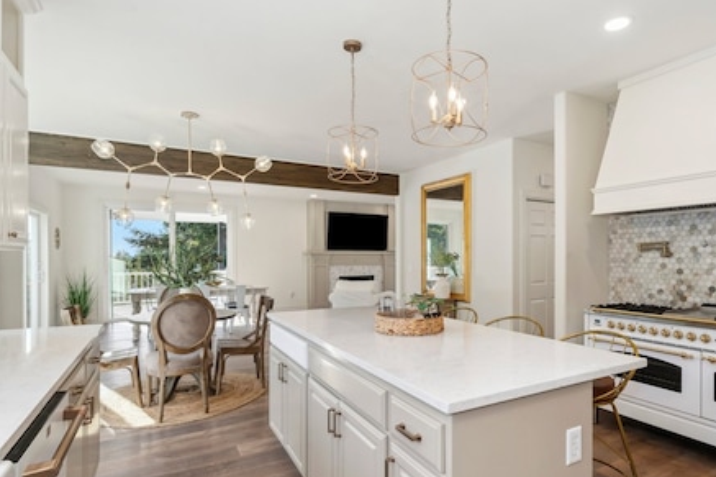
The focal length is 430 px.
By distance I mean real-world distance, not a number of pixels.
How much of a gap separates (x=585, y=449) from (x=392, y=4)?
7.73 ft

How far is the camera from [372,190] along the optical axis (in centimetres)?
732

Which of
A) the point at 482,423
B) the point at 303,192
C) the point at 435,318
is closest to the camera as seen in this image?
the point at 482,423

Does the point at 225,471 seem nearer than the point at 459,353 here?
No

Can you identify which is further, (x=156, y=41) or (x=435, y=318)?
(x=156, y=41)

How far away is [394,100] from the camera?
3.84 metres

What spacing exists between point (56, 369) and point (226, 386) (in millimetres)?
2989

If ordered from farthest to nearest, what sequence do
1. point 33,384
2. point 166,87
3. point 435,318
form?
1. point 166,87
2. point 435,318
3. point 33,384

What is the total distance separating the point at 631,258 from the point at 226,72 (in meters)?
3.62

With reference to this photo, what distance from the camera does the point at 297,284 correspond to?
9.67 m

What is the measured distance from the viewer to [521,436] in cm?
133

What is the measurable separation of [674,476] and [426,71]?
3.14 meters

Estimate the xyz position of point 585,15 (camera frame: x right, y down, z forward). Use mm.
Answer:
(1324, -1282, 2375)

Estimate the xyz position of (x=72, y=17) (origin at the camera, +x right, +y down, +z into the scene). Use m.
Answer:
(-1.60, -1.26, 2.76)

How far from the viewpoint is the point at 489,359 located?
165 centimetres

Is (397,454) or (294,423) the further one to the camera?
(294,423)

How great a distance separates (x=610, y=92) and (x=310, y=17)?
2.50m

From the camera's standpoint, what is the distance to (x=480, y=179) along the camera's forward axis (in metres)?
5.21

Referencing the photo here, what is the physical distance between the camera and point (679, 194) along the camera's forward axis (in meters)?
2.69

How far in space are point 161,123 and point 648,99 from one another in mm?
4466

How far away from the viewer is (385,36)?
109 inches

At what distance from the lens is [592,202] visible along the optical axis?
11.5 feet

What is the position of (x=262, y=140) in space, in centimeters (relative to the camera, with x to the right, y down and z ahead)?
(-106, -114, 527)
